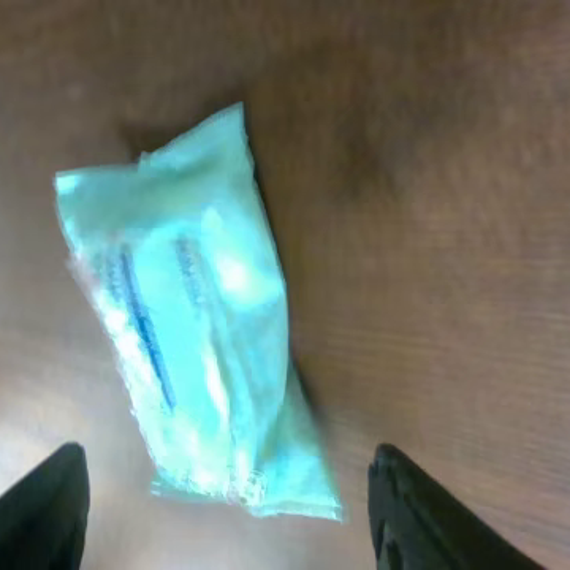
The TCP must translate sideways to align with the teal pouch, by 16 mm left.
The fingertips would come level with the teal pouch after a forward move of 65 mm.
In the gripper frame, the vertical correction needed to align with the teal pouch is 26 mm up.
